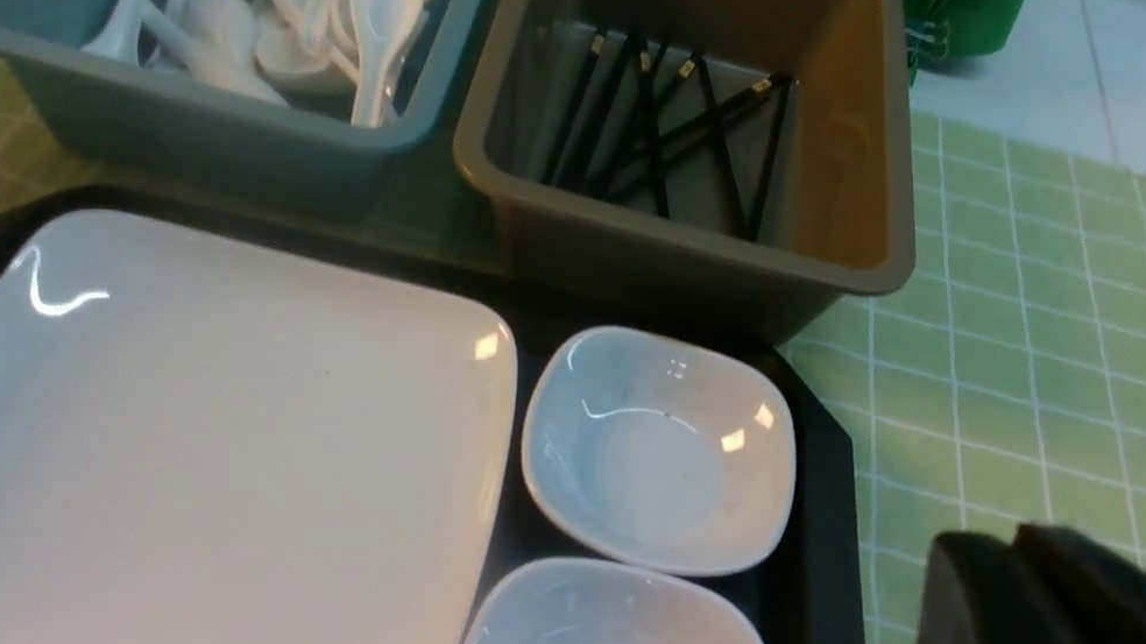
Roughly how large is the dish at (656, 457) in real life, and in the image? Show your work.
True size ≈ 12.5 cm
Opposite edges: (526, 416), (792, 491)
Apparent size = √((792 − 526)² + (491 − 416)²) = 276 px
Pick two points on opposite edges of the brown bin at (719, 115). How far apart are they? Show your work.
True size ≈ 22.8 cm
Opposite edges: (482, 54), (909, 165)
Apparent size = √((909 − 482)² + (165 − 54)²) = 441 px
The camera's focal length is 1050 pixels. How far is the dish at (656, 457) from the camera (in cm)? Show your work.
Depth = focal length × true size ÷ apparent size = 1050 × 12.5 ÷ 276 = 47.6 cm
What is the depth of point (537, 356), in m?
0.530
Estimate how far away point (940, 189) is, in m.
0.698
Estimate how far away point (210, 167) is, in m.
0.532
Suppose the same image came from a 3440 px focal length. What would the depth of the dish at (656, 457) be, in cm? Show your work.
Depth = focal length × true size ÷ apparent size = 3440 × 12.5 ÷ 276 = 155.8 cm
